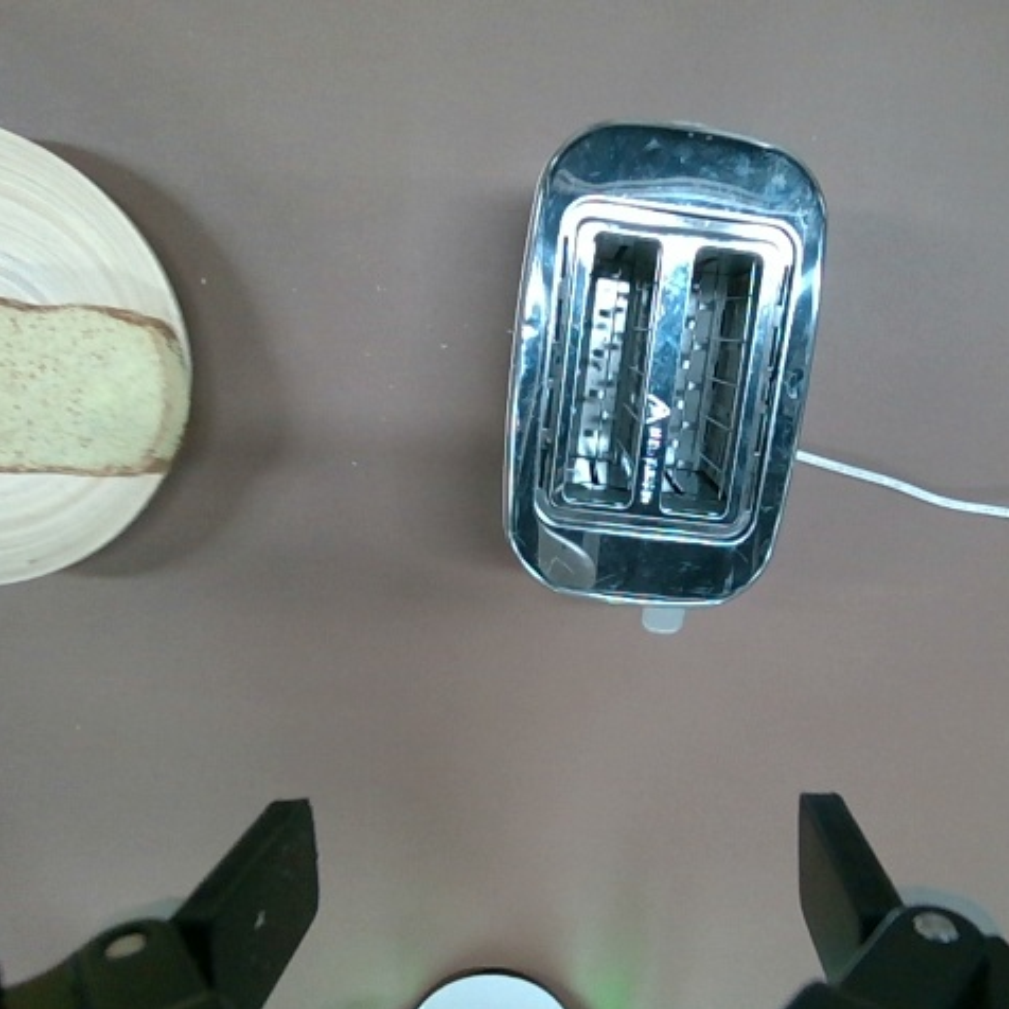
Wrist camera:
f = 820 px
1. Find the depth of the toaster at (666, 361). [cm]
42.5 centimeters
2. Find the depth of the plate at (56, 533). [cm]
58.2 centimeters
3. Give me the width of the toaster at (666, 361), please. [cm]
15.5 centimeters
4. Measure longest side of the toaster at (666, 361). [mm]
245 millimeters
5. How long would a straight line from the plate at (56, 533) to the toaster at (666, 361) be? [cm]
46.3 centimeters
